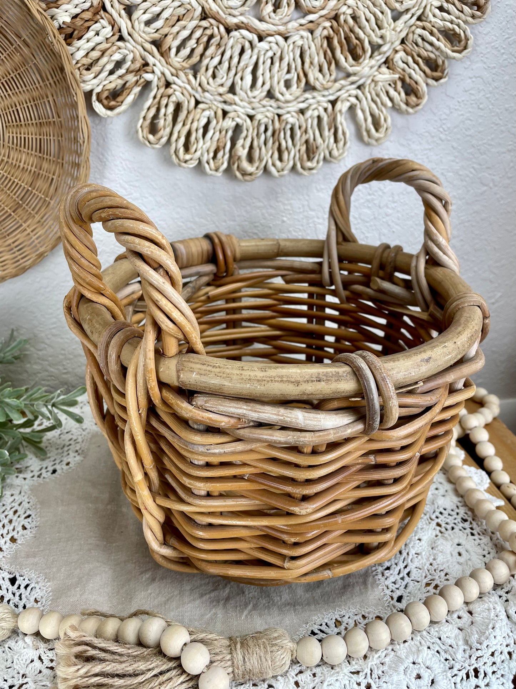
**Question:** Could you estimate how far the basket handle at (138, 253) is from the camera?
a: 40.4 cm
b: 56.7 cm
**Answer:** a

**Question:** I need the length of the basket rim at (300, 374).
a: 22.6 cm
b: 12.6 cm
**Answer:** a

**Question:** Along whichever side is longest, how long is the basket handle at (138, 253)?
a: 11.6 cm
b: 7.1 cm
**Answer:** a

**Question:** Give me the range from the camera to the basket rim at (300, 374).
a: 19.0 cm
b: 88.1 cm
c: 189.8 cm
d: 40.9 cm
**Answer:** d

